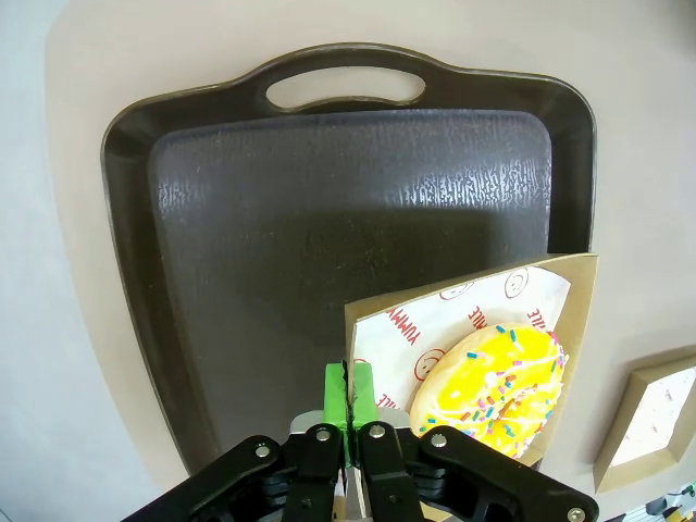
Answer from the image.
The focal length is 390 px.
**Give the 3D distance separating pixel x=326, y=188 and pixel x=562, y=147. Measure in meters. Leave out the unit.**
0.147

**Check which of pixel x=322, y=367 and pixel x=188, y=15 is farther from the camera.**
pixel x=322, y=367

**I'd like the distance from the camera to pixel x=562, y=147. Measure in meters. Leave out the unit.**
0.208

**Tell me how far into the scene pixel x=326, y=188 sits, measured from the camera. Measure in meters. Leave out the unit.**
0.227

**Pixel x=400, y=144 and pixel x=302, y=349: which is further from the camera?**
pixel x=302, y=349

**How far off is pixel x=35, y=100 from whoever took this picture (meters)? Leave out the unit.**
0.210

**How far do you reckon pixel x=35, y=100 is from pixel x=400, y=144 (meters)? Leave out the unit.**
0.272

